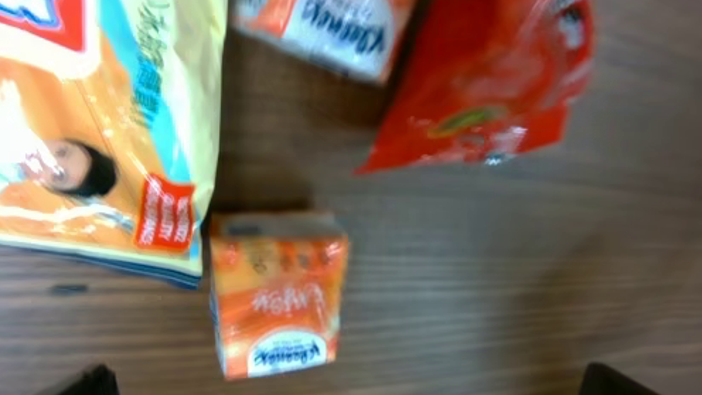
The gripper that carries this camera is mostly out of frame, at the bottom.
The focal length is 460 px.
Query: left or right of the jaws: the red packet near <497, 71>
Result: Right
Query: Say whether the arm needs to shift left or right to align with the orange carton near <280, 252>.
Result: Left
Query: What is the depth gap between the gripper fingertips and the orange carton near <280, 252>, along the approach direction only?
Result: ~81 millimeters
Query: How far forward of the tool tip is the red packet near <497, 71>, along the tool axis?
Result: ~87 millimeters
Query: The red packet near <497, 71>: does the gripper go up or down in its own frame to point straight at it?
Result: Up
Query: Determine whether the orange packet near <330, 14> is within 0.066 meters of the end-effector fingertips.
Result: No
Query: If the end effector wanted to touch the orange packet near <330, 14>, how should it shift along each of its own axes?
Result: Left by 5 millimeters, up by 69 millimeters, forward by 77 millimeters
